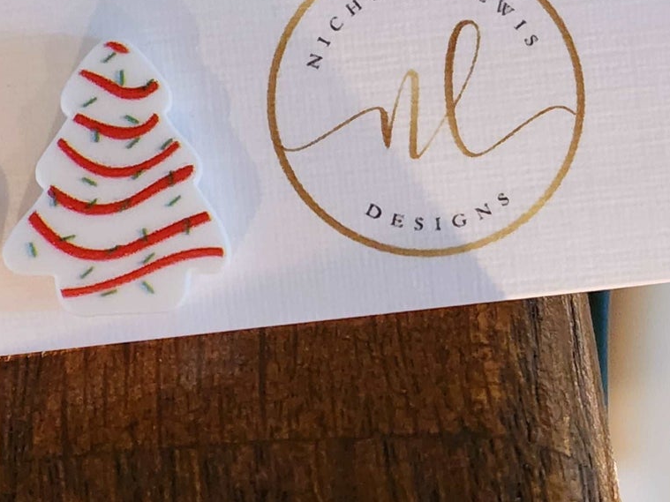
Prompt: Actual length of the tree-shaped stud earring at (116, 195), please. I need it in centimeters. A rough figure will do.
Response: 2

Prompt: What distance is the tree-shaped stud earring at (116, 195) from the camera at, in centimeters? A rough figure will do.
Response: 12

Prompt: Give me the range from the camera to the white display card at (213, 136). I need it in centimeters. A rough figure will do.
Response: 12

